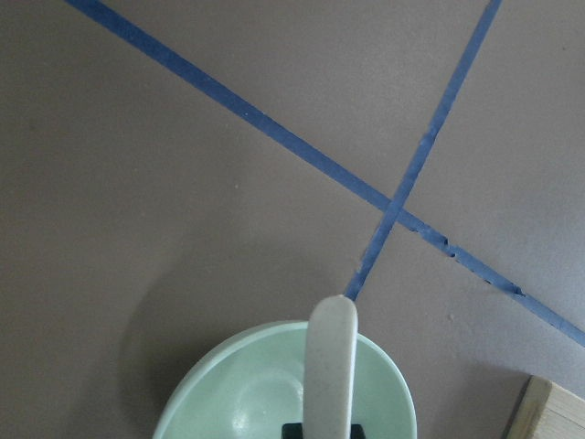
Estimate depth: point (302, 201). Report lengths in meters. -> 0.257 m
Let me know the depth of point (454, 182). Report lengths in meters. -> 0.297 m
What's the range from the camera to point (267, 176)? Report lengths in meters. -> 0.249 m
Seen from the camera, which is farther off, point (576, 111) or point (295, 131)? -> point (576, 111)
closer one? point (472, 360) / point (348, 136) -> point (348, 136)
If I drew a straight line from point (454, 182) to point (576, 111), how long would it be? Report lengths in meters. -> 0.133 m
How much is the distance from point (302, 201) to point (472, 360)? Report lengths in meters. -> 0.178 m
